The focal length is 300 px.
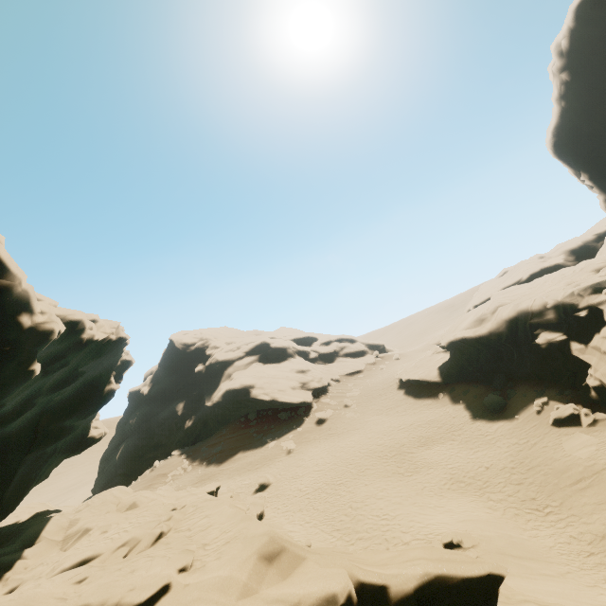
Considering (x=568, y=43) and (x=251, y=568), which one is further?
(x=568, y=43)

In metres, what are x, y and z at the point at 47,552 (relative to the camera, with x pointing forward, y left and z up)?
(12.20, 10.28, -10.05)

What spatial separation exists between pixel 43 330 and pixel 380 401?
33.9 metres

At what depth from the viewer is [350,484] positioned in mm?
20812

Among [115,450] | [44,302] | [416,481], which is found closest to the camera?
[44,302]

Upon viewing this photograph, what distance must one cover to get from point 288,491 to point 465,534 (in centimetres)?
1353

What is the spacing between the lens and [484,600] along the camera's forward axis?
676 cm

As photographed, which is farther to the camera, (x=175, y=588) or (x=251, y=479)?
(x=251, y=479)

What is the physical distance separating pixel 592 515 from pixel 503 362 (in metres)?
14.8

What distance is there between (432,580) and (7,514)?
19.4 m

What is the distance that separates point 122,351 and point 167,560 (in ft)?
39.1

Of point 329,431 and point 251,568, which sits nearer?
point 251,568

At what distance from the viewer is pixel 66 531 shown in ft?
42.9

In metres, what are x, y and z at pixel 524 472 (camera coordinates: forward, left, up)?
(16.92, -12.35, -9.44)

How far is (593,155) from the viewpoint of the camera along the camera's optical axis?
25.7 metres

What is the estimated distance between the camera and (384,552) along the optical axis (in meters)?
8.59

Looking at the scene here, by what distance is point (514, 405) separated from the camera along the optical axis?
2252cm

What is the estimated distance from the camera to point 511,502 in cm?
1552

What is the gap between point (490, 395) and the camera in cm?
2439

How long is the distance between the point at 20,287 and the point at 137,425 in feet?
172

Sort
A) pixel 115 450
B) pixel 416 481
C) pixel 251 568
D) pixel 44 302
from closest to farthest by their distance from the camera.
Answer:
1. pixel 251 568
2. pixel 44 302
3. pixel 416 481
4. pixel 115 450

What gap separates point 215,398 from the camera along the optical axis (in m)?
44.0

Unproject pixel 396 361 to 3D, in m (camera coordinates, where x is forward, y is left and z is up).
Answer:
(51.34, -15.80, -9.87)
